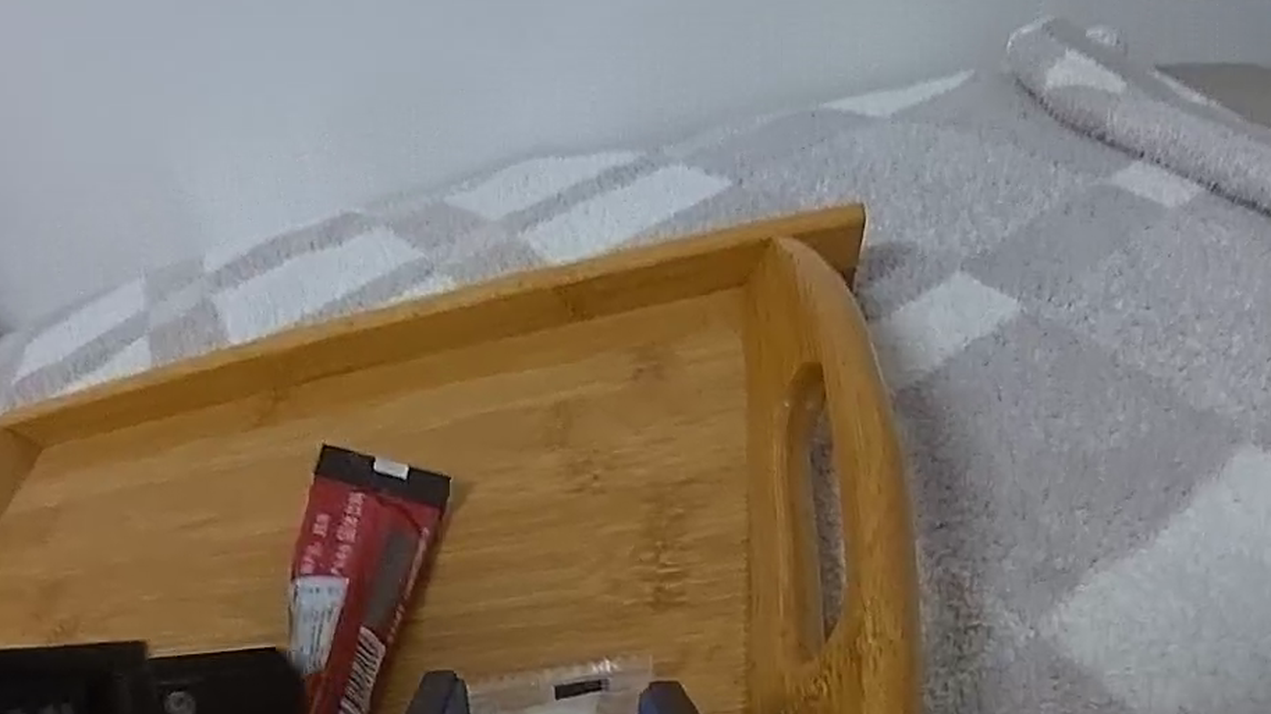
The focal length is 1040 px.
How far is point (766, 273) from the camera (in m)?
0.300
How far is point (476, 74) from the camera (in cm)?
52.5
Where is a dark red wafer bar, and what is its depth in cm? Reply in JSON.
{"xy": [372, 518], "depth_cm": 26.8}
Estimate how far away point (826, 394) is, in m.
0.227
